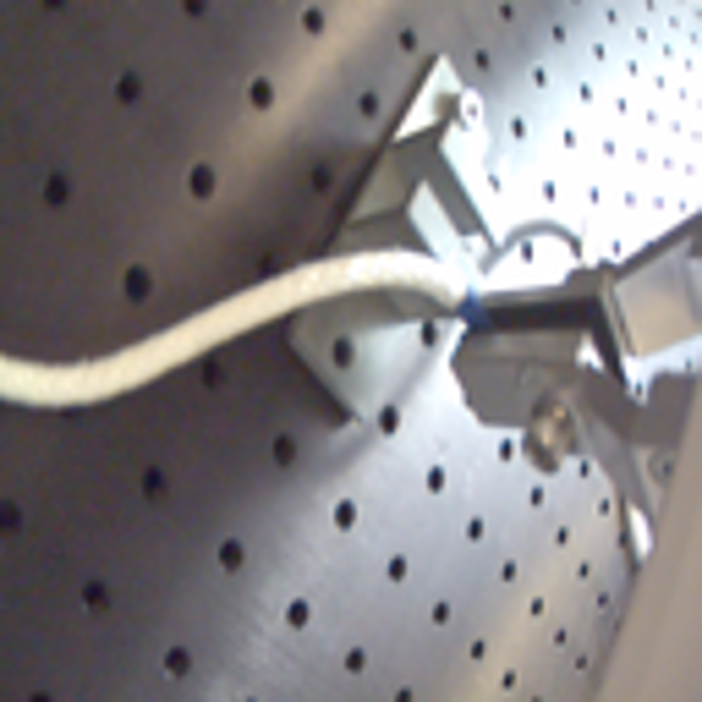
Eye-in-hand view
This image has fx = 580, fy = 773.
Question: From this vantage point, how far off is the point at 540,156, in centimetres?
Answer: 20.5 cm

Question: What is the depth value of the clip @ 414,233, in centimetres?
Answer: 13.3 cm

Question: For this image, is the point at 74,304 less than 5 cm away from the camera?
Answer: No

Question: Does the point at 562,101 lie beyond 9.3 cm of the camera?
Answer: Yes

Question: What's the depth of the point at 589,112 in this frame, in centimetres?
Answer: 22.7 cm

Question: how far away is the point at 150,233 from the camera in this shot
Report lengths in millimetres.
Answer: 123 mm

